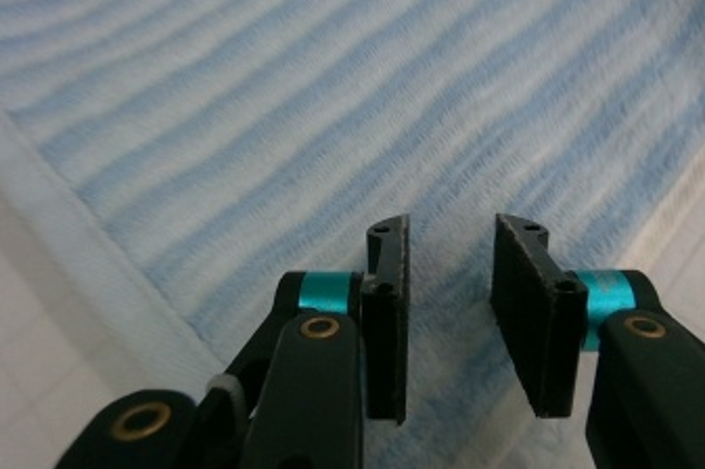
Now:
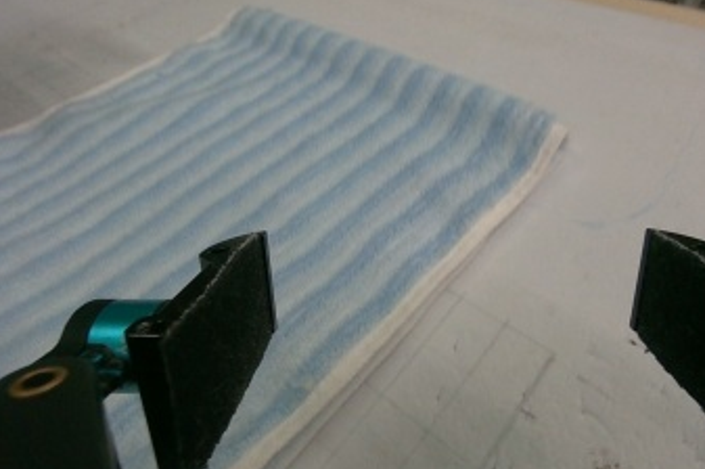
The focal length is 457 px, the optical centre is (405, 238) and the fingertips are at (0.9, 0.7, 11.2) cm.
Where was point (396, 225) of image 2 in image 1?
[641, 79]
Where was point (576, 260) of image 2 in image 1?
out of view
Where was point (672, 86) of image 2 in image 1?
out of view
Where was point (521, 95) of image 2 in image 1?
out of view
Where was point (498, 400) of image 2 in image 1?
out of view
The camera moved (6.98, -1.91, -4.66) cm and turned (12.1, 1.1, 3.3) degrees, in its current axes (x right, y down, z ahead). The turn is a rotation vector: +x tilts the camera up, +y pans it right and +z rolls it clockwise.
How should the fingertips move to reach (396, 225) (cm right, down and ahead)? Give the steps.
In image 1: (641, 79)
Lens distortion: small
Corrected for the turn = (641, 79) rotated by (-12.1, -1.1, -3.3) degrees = (612, 170)
Shift in x = 612 - 396 = 216 px
Pixels from centre = 612 - 405 = 207 px
Depth = (focal length · move right - pixels from centre · move ahead) / shift = (457 · 6.98 - 207 · (-4.66)) / 216 = (3189.86 - (-964.62)) / 216 = 4154.48 / 216 = 19.2 cm
Right of the camera = (x - centre x) · depth / focal length = (396 - 405) · 19.2 / 457 = -0.4 cm
Down from the camera = (y - centre y) · depth / focal length = (225 - 238) · 19.2 / 457 = -0.5 cm
From the fingertips = (right, down, depth) - fingertips = (-0.4, -0.5, 19.2) - (0.9, 0.7, 11.2) = (-1.3, -1.2, 8.0) cm
Would the fingertips close on that exact spot? no
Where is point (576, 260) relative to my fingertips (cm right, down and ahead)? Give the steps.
In image 1: out of view, so can't triangulate
Depth ≈ 18.4 cm
Right of the camera = (x - centre x) · depth / focal length = (576 - 405) · 18.4 / 457 = 6.9 cm
Down from the camera = (y - centre y) · depth / focal length = (260 - 238) · 18.4 / 457 = 0.9 cm
From the fingertips = (right, down, depth) - fingertips = (6.9, 0.9, 18.4) - (0.9, 0.7, 11.2) = (6.0, 0.2, 7.2) cm
Would the fingertips close on that exact spot? no
